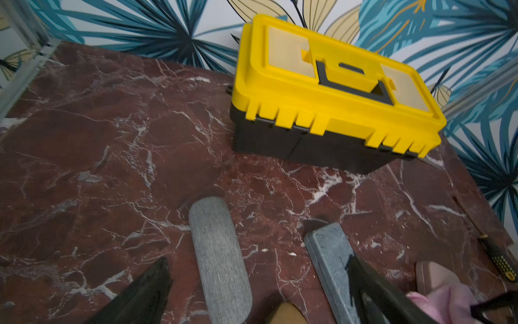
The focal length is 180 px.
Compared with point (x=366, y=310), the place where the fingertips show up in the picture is higher.
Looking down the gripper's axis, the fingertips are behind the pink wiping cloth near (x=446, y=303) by 4.1 inches.
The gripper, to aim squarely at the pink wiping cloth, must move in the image down.
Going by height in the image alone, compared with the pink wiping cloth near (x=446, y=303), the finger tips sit higher.
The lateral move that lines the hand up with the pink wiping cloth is 12.1 inches to the right.
